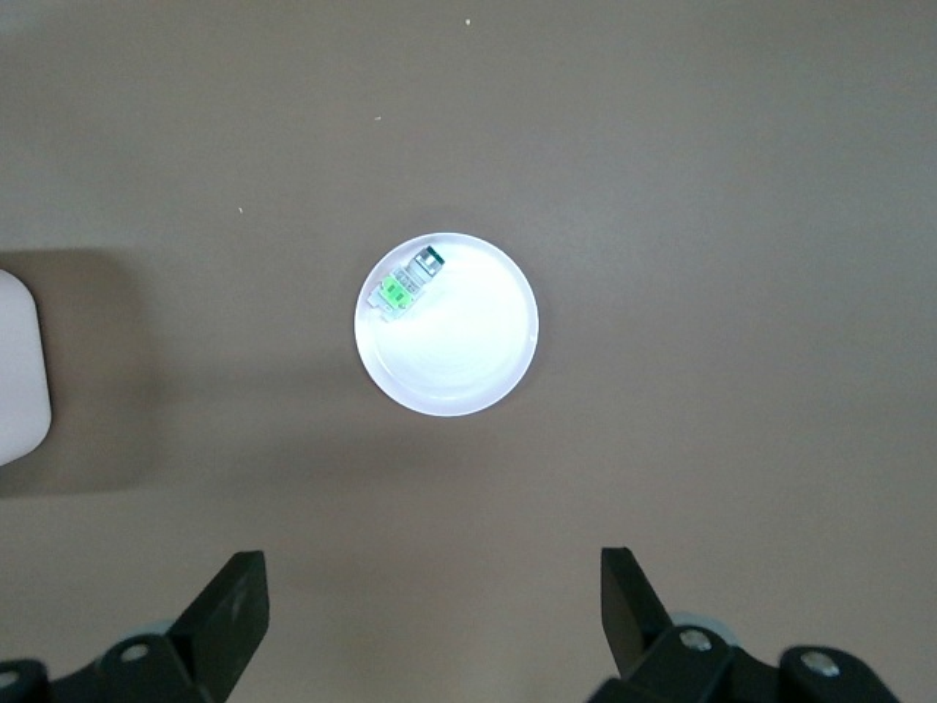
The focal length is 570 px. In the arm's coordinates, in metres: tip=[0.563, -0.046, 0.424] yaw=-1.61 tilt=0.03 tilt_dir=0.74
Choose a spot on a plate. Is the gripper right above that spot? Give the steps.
Plate: at (447, 359)
Where the gripper would land: (466, 372)
Offset right in the picture: about -0.019 m
Offset up in the picture: about 0.014 m
Picture right, in the arm's axes = (cos(yaw), sin(yaw)) = (cos(-1.61), sin(-1.61)) = (-0.039, -0.999)
Picture up, in the arm's axes = (-sin(yaw), cos(yaw)) = (0.999, -0.039)
Move = offset right * picture right + offset up * picture up = -0.019 * (-0.039, -0.999) + 0.014 * (0.999, -0.039) = (0.015, 0.018) m
Goal = tip + move = (0.563, -0.046) + (0.015, 0.018) = (0.578, -0.028) m
Length of the move = sqrt(0.015^2 + 0.018^2) = 0.023 m
Lined up (within 0.02 m)? 0.023 >= 0.02, so no
